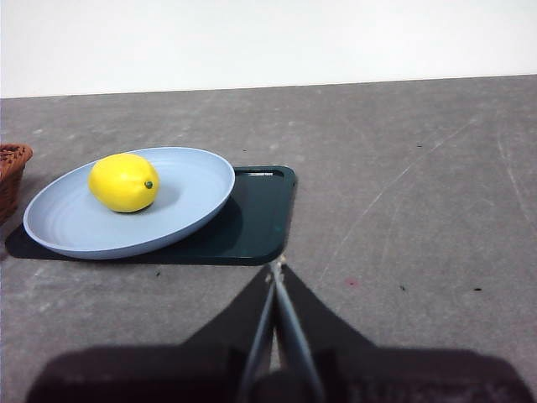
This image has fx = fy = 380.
Q: Sorting detections by x ascending, would the yellow lemon come after or before an object sitting exactly at the image centre?
a) after
b) before
A: b
Q: Of right or left, which half of the picture contains the yellow lemon?
a) right
b) left
A: b
